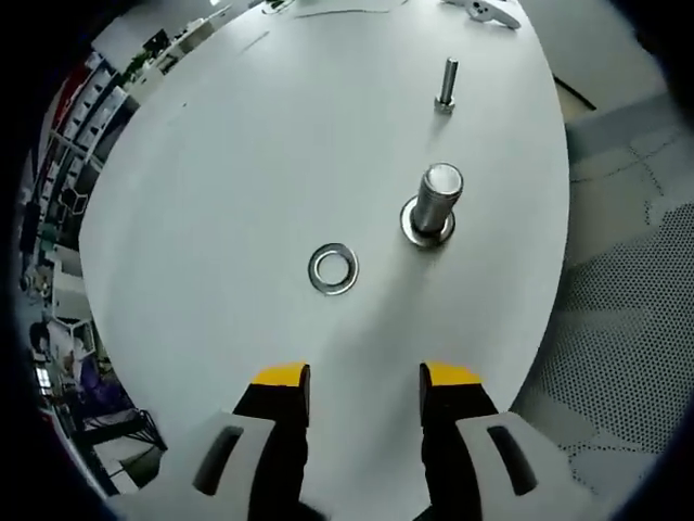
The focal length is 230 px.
Input: Measure how far the surface at (413, 83) and the surface at (450, 172) are from each other. Tell me briefly.
Output: Measured point to point, the surface at (413, 83) and the surface at (450, 172) are 18 centimeters apart.
Input: Measure how far the surface at (312, 414) and the surface at (527, 242) are from each other. Tell me briefly.
Output: Measured point to point, the surface at (312, 414) and the surface at (527, 242) are 21 centimeters apart.
Input: Measure how far the surface at (362, 231) and the surface at (474, 151) are from each other. Tell me briefly.
Output: Measured point to point, the surface at (362, 231) and the surface at (474, 151) are 12 centimeters apart.
Input: depth of the surface at (413, 83)
Tell me briefly.
Output: The distance from the camera to the surface at (413, 83) is 18 centimeters.
Input: From the camera, how far is the surface at (409, 322)? Tell me briefly.
Output: Seen from the camera, the surface at (409, 322) lies at a depth of 15 centimeters.
